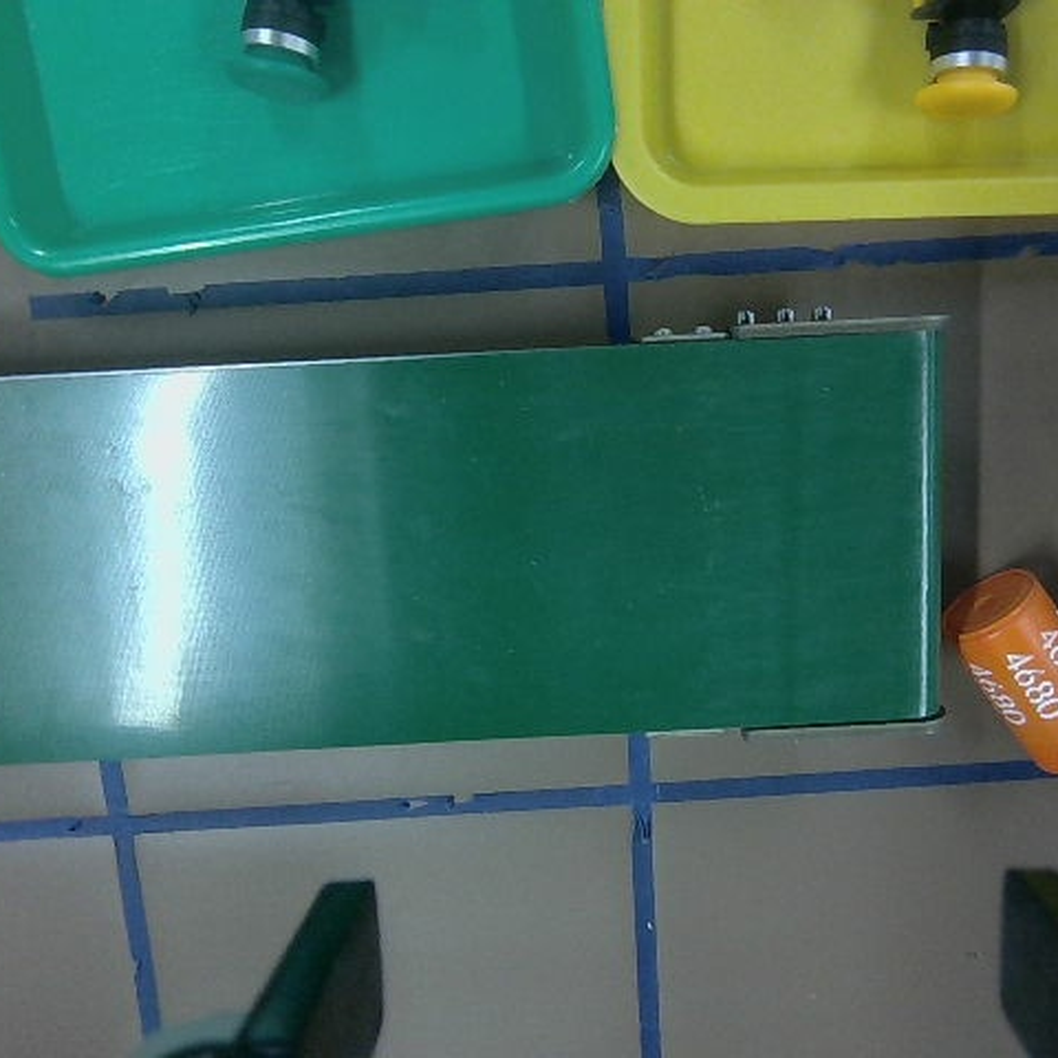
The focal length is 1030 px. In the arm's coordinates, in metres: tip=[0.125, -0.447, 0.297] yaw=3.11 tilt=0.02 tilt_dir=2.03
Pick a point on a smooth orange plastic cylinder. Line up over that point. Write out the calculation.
Smooth orange plastic cylinder: at (1023, 651)
Going straight down, the gripper lands at: (636, 605)
Error right in the image ≈ 0.160 m
Error up in the image ≈ -0.030 m
Image right, in the arm's axes = (cos(yaw), sin(yaw)) = (cos(3.11), sin(3.11)) = (-1.000, 0.032)
Image up, in the arm's axes = (-sin(yaw), cos(yaw)) = (-0.032, -1.000)
Move = error right · image right + error up · image up = 0.160 · (-1.000, 0.032) + (-0.030) · (-0.032, -1.000) = (-0.159, 0.035) m
Target = tip + move = (0.125, -0.447) + (-0.159, 0.035) = (-0.034, -0.412) m
Distance to move = √((-0.159)² + 0.035²) = 0.163 m
Lined up already (within 0.02 m)? 0.163 ≥ 0.02, so no
